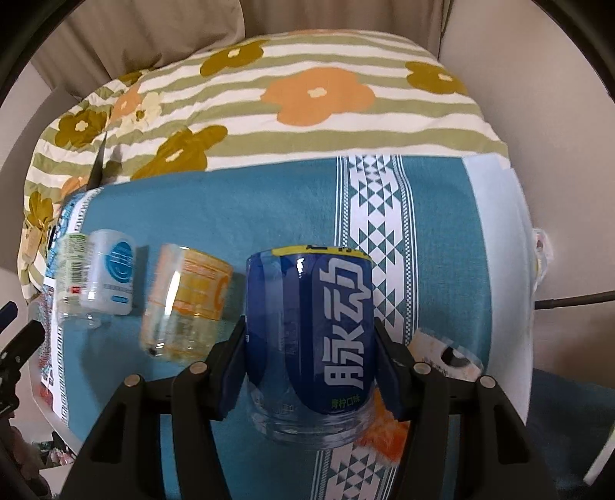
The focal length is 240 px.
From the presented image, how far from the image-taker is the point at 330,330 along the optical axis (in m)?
0.086

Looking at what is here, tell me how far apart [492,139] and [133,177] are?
37.00 inches

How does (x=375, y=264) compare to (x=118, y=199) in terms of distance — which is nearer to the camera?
(x=375, y=264)

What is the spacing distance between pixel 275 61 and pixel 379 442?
887 mm

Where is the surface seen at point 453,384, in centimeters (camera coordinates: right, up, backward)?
(5.5, -4.6, -6.7)

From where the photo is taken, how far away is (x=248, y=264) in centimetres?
10.1

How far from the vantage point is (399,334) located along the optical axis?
168mm

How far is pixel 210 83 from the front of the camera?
569 mm

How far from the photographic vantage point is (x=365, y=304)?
0.310 ft

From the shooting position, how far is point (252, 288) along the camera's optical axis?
97 mm

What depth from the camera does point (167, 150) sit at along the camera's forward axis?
0.507 m

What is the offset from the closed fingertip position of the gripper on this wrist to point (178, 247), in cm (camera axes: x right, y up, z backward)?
(-8.8, 4.6, -1.2)

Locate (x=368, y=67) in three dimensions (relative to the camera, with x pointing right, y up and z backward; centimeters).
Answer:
(18.4, 58.6, -51.5)

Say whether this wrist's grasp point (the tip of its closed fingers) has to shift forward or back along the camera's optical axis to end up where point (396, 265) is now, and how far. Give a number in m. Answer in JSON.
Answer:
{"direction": "forward", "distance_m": 0.054}

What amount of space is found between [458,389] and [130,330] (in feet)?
0.900

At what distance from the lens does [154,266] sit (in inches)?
8.12

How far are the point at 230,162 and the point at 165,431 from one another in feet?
1.610

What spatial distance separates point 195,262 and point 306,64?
727mm

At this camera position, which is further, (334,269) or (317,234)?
(317,234)

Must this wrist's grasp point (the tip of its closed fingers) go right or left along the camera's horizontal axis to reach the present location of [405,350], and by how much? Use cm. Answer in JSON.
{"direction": "right", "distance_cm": 3.9}

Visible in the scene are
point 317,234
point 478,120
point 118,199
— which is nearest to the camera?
point 317,234

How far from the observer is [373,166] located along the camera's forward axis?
22.1 centimetres

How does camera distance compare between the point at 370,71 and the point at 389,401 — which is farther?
the point at 370,71

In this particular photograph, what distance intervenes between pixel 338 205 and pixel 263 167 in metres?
0.096

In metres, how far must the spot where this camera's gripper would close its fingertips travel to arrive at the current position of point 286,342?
0.046

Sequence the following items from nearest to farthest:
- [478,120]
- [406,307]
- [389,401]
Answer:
[389,401]
[406,307]
[478,120]

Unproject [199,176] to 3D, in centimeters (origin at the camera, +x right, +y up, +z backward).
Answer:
(-12.3, 9.8, -23.7)
